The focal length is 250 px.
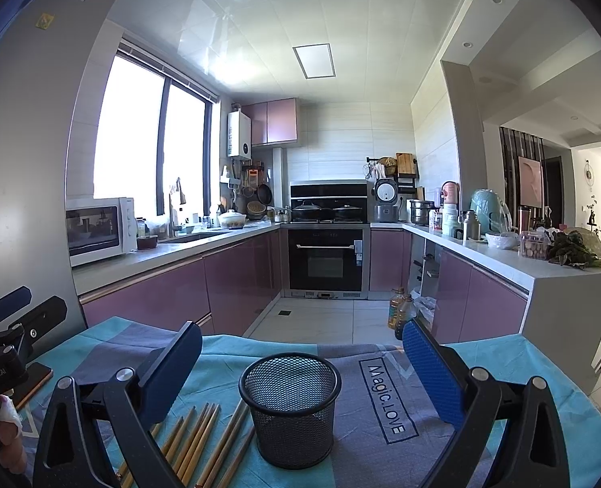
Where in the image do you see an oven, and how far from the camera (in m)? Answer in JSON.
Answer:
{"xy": [325, 258], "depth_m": 2.479}

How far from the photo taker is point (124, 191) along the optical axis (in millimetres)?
1328

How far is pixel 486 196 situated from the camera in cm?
126.7

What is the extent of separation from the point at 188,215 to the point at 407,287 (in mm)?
2058

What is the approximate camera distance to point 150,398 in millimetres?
56

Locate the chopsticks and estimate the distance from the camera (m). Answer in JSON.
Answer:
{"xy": [203, 443], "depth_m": 0.182}

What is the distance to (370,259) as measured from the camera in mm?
2375

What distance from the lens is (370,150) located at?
2738 mm

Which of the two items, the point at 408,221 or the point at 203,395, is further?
the point at 408,221

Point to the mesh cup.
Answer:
(293, 410)

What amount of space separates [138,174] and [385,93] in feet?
8.48

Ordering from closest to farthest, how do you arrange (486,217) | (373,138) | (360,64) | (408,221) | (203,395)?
1. (203,395)
2. (486,217)
3. (360,64)
4. (408,221)
5. (373,138)

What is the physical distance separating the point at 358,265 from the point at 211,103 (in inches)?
91.31

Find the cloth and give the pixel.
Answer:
(501, 374)

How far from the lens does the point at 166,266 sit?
0.93 metres

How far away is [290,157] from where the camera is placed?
294.1 centimetres

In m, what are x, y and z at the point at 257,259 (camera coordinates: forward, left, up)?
(1.954, 0.346, -0.124)

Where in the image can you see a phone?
(37, 378)

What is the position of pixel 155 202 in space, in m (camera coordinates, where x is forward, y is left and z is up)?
(1.652, 1.109, 0.333)

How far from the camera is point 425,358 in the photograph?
0.260ft

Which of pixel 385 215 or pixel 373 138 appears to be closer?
pixel 385 215

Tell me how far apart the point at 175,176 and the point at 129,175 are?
0.57 m
